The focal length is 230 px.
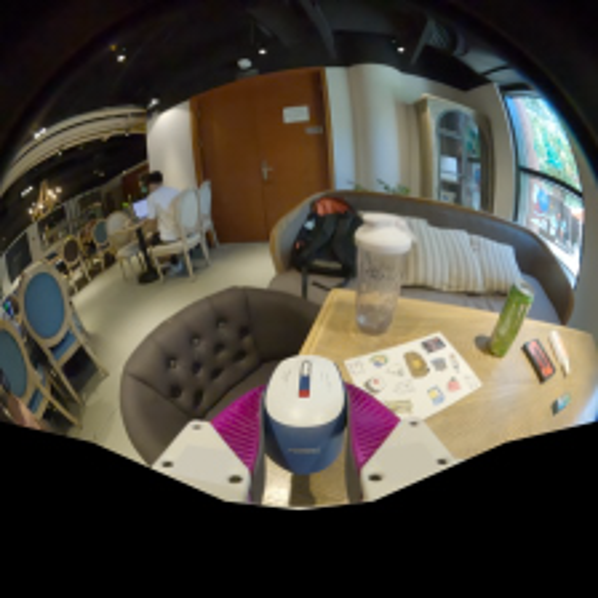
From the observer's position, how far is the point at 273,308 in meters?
0.70

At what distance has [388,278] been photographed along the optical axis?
1.180 feet

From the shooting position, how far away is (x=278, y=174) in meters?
2.75

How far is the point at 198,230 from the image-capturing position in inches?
97.68

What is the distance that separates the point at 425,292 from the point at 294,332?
0.66 metres

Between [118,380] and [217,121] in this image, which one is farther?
[217,121]

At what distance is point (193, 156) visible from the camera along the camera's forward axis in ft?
8.57

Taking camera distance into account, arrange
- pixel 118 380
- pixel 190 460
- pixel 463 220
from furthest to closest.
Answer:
1. pixel 118 380
2. pixel 463 220
3. pixel 190 460

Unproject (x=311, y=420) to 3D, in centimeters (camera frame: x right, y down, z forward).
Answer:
(0.6, 6.3, 10.9)

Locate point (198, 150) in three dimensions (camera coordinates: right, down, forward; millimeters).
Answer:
(-1460, -2145, 2647)

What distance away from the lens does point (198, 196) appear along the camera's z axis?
233.2cm

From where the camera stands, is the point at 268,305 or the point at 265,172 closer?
the point at 268,305

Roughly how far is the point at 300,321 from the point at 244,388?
0.883ft

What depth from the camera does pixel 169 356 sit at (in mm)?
528

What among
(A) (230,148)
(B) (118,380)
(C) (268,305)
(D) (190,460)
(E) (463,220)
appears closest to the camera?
(D) (190,460)

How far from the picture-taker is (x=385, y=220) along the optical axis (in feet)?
1.10

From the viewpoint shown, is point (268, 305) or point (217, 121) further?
point (217, 121)

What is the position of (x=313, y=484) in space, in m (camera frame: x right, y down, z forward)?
(0.017, 0.227, 0.215)

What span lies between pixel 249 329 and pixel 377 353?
432 millimetres

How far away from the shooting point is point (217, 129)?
2.48m

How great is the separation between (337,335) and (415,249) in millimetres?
837

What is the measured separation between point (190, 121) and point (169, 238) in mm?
1866

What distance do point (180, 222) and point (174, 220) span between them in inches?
2.95
